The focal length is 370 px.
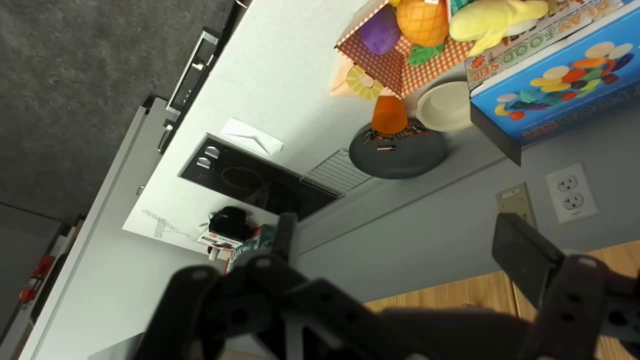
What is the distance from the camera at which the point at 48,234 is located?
401.1 cm

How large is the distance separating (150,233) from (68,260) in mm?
349

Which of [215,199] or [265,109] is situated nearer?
[265,109]

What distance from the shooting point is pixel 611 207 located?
641 millimetres

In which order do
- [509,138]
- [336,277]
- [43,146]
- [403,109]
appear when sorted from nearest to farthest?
[509,138], [403,109], [336,277], [43,146]

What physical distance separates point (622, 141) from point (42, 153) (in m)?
3.618

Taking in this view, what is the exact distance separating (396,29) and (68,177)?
11.592 ft

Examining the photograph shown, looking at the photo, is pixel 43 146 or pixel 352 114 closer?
pixel 352 114

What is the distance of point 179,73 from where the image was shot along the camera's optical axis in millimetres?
2096

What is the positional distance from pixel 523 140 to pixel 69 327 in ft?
5.795

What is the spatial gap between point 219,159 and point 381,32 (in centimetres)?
69.7

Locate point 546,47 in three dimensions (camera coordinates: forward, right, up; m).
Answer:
(0.538, 0.331, 0.195)

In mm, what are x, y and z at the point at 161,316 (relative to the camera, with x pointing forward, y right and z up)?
(92, -40, -34)

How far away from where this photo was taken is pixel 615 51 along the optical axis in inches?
20.39

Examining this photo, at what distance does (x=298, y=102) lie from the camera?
36.24 inches

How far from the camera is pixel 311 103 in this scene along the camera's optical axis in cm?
91.6

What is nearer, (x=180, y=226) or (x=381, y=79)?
(x=381, y=79)

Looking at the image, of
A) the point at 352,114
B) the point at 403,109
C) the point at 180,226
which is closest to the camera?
the point at 403,109

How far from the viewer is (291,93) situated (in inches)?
35.26

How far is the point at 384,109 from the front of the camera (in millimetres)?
821

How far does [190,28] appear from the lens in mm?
1845

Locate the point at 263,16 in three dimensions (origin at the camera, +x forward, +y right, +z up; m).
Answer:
(0.726, -0.114, 0.325)

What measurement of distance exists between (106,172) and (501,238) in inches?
137.82
